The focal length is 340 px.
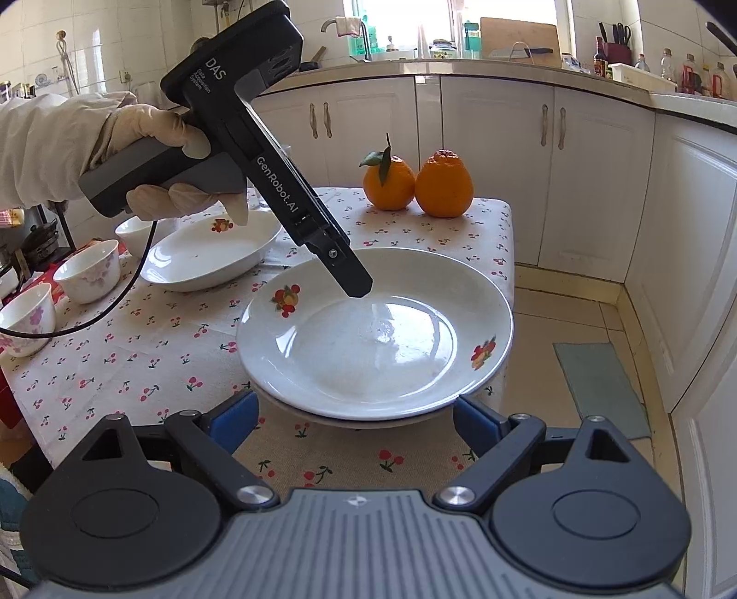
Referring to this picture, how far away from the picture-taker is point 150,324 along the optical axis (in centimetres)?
30.3

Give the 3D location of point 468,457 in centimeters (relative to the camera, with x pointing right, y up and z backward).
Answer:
(6.1, -7.7, -17.1)

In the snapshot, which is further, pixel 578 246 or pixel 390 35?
pixel 390 35

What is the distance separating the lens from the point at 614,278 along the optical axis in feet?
3.434

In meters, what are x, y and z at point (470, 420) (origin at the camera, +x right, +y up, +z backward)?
(0.040, -0.037, -0.114)

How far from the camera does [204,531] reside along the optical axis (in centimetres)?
4.5

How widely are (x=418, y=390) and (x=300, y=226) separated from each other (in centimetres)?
11.8

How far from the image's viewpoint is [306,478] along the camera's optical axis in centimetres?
16.9

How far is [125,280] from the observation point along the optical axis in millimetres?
396

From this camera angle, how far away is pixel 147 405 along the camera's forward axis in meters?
0.217

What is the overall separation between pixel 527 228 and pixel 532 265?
0.155 m

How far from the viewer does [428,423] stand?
192 millimetres

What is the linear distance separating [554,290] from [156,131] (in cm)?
136.9

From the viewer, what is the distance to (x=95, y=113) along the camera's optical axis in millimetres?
161

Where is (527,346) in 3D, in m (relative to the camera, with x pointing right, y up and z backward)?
(0.545, -0.097, -1.000)

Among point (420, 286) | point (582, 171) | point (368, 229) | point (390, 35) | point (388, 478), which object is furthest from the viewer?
point (390, 35)

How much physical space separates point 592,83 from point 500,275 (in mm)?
955

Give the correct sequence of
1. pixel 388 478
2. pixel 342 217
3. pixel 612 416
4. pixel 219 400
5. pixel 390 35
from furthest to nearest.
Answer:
pixel 390 35
pixel 612 416
pixel 342 217
pixel 219 400
pixel 388 478

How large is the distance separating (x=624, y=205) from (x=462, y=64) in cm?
72.5

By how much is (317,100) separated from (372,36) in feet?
1.948

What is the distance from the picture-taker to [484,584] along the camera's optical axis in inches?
1.38

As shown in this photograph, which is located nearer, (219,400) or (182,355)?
(219,400)

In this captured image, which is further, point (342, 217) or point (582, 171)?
point (582, 171)
